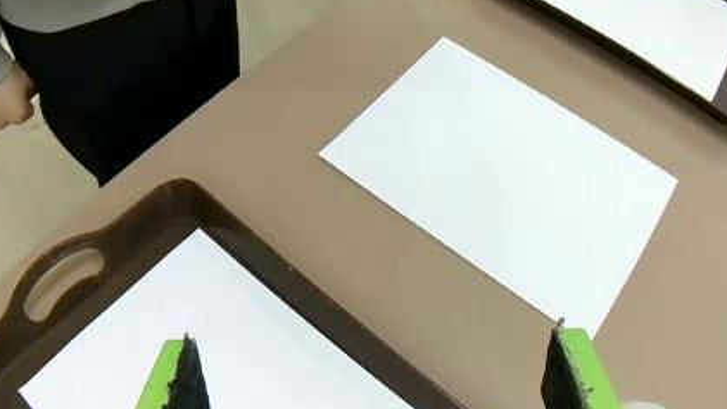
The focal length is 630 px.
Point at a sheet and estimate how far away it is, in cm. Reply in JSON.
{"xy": [527, 190], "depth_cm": 56.9}
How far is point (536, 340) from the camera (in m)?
0.49
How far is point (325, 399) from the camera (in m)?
0.45
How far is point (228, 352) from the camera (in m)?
0.47
